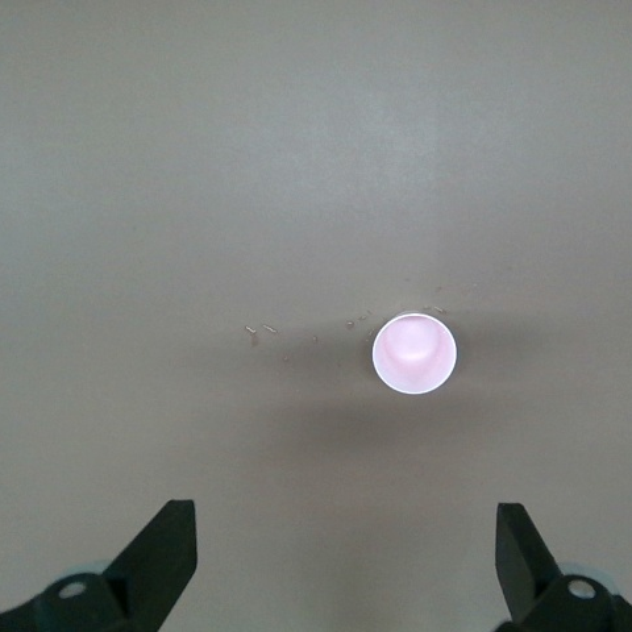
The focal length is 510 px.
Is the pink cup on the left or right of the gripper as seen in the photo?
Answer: right
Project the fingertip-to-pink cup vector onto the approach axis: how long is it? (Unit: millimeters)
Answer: 365 mm
